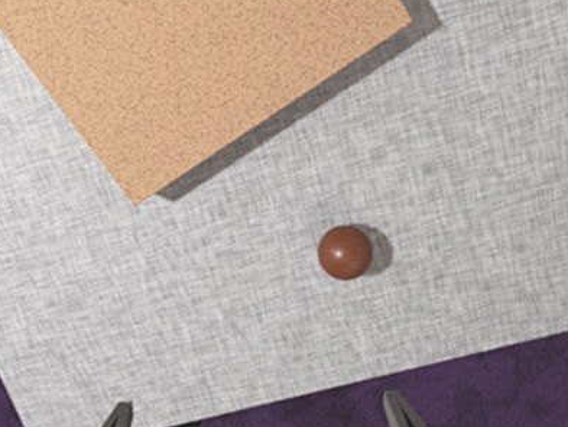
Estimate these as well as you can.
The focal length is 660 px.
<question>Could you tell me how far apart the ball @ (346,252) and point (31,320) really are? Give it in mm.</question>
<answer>256 mm</answer>
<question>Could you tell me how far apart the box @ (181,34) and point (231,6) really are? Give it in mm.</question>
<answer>36 mm</answer>
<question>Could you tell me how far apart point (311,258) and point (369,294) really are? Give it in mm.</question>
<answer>53 mm</answer>
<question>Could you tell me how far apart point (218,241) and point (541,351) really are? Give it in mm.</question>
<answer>1091 mm</answer>
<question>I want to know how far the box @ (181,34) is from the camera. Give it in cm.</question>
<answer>40.7 cm</answer>
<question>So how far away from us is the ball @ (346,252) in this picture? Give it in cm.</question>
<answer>45.7 cm</answer>
